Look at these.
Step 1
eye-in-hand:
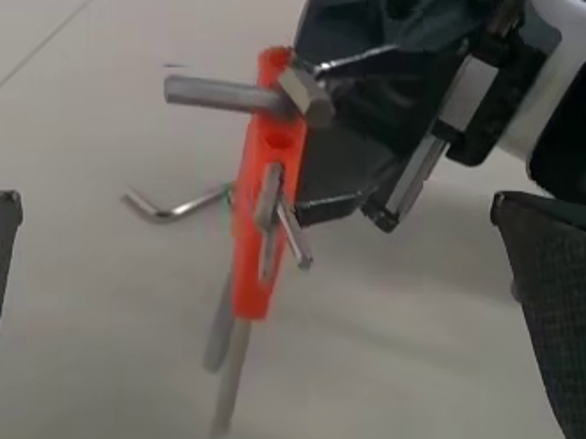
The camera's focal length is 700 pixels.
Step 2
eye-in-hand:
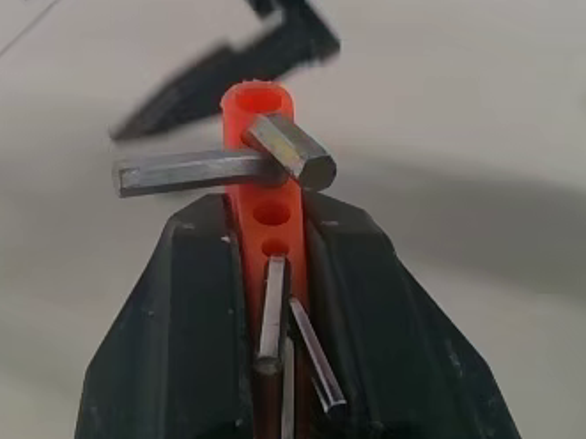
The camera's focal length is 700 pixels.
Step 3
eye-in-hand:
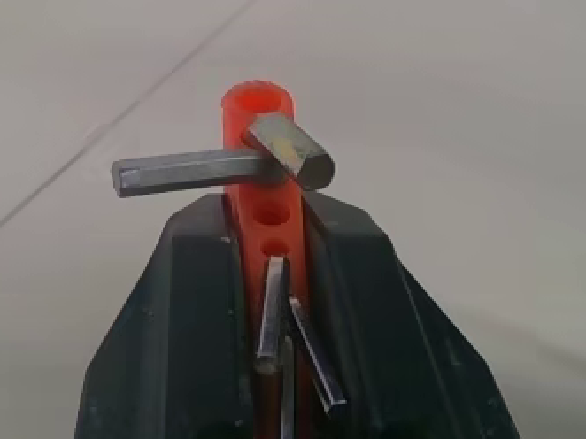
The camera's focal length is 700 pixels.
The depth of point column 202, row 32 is 18in.
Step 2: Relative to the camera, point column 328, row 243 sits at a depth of 3in.
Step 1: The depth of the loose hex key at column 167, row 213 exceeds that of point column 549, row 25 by 5in.
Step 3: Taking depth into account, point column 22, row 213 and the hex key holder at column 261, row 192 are 10in apart.
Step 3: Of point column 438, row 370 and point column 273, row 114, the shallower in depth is point column 438, row 370.
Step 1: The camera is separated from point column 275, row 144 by 5in.
